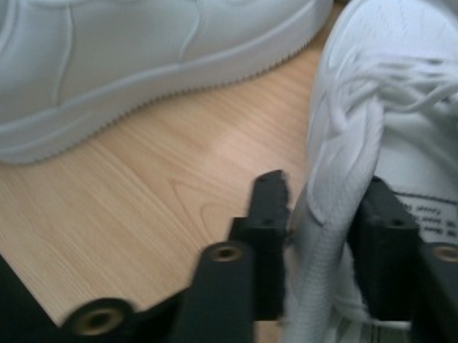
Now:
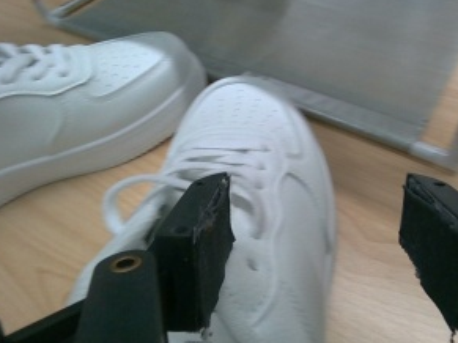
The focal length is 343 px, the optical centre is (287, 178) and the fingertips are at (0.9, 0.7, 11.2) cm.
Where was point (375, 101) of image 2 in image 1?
out of view
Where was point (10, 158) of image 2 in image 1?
[144, 63]
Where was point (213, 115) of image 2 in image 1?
[378, 23]
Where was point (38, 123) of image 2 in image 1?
[176, 26]
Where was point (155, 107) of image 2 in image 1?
[287, 18]
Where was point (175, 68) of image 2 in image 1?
out of view
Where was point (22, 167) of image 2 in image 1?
[153, 75]
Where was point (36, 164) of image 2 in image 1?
[165, 72]
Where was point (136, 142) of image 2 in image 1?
[261, 57]
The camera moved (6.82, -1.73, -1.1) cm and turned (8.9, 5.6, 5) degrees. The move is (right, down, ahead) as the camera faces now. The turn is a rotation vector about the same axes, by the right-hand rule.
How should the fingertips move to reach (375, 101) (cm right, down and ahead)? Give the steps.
In image 1: out of view, so can't triangulate
Estimated depth ≈ 28.7 cm
Right of the camera = (x − centre x) × depth / focal length = (375 − 287) × 28.7 / 343 = 7.4 cm
Down from the camera = (y − centre y) × depth / focal length = (101 − 178) × 28.7 / 343 = -6.4 cm
From the fingertips = (right, down, depth) − fingertips = (7.4, -6.4, 28.7) − (0.9, 0.7, 11.2) = (6.5, -7.1, 17.5) cm
Between the fingers? no
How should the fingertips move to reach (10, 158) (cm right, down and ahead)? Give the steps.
In image 1: (144, 63)
Lens distortion: small
With the camera's turn undone = (144, 63) rotated by (-8.9, -5.6, -5) degrees = (102, 130)
Parallax in x = 102 − 10 = 92 px
Pixels from centre = 102 − 287 = -185 px
Depth = (focal length × move right − pixels from centre × move ahead) / parallax = (343 × 6.82 − (-185) × (-1.1)) / 92 = (2339.26 − 203.5) / 92 = 2135.76 / 92 = 23.2 cm
Right of the camera ≈ -18.9 cm
Down from the camera ≈ -1.4 cm
From the fingertips = (right, down, depth) − fingertips = (-18.9, -1.4, 23.2) − (0.9, 0.7, 11.2) = (-19.8, -2.1, 12.0) cm
Between the fingers? no
